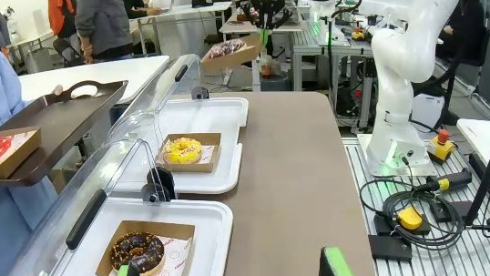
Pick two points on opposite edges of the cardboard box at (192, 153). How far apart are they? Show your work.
Real size ≈ 14.4 cm
Edges: (158, 153), (219, 153)
Size in the image = 219 - 158 = 61 px
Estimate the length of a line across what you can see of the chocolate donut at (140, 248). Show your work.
Real size ≈ 9.0 cm
Edges: (110, 255), (163, 255)
Size in the image = 163 - 110 = 53 px
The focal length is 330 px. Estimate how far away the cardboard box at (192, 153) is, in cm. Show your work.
Depth = focal length × real size / size in the image = 330 × 14.4 / 61 = 77.9 cm
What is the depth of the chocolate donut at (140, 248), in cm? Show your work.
Depth = focal length × real size / size in the image = 330 × 9.0 / 53 = 56.0 cm
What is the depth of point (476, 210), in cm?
53.4
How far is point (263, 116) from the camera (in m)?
0.948
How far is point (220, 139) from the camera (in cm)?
84.4
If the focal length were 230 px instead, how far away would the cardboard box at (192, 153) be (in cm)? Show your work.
Depth = focal length × real size / size in the image = 230 × 14.4 / 61 = 54.3 cm
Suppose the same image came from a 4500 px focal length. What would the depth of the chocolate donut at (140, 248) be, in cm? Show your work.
Depth = focal length × real size / size in the image = 4500 × 9.0 / 53 = 764.2 cm
